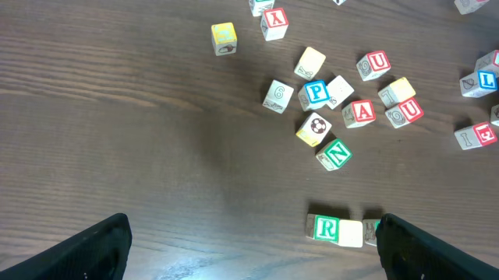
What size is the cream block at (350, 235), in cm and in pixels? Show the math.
Actual span ≈ 3.1 cm
Edges: (350, 246), (352, 220)
Apparent span = sqrt((352 - 350)^2 + (246 - 220)^2) = 26 px
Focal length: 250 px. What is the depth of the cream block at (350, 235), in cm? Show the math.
Distance = focal length * actual span / apparent span = 250 * 3.1 / 26 = 29.8 cm
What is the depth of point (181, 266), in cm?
29.8
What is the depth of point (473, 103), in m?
0.402
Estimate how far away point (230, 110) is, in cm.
34.9
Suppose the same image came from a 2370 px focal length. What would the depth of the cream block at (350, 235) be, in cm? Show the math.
Distance = focal length * actual span / apparent span = 2370 * 3.1 / 26 = 282.6 cm
